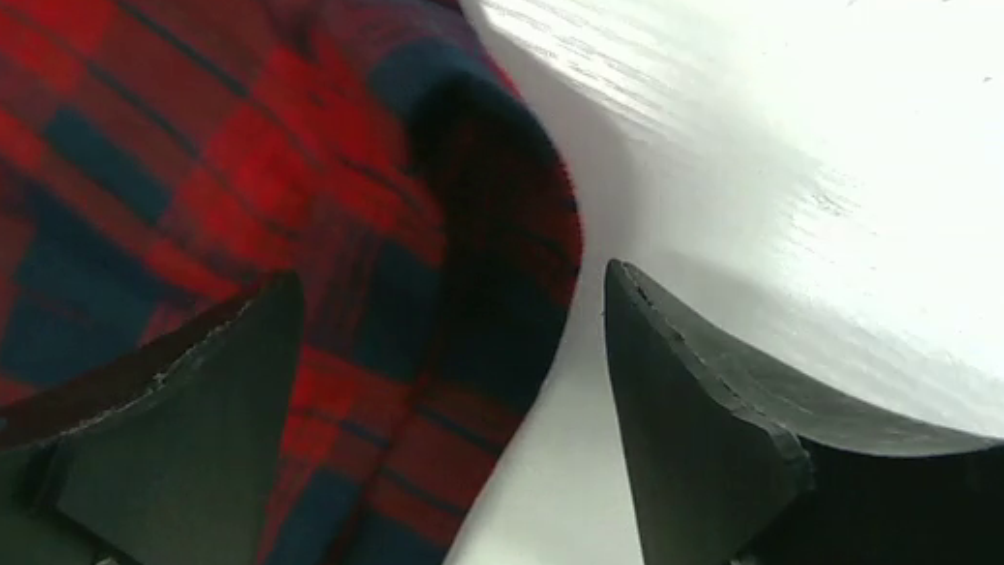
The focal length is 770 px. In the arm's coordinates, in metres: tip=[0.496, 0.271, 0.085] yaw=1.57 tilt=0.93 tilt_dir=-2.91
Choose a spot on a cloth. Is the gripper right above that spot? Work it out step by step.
Cloth: at (171, 64)
Where the gripper would land: (498, 269)
Gap right in the image: about -0.081 m
Gap up in the image: about 0.052 m
Image right, in the arm's axes = (cos(yaw), sin(yaw)) = (cos(1.57), sin(1.57)) = (0.001, 1.000)
Image up, in the arm's axes = (-sin(yaw), cos(yaw)) = (-1.000, 0.001)
Move = gap right * image right + gap up * image up = -0.081 * (0.001, 1.000) + 0.052 * (-1.000, 0.001) = (-0.052, -0.081) m
New position = tip + move = (0.496, 0.271) + (-0.052, -0.081) = (0.444, 0.190) m
Distance to move = sqrt((-0.052)^2 + (-0.081)^2) = 0.096 m
Lined up (within 0.02 m)? 0.096 >= 0.02, so no
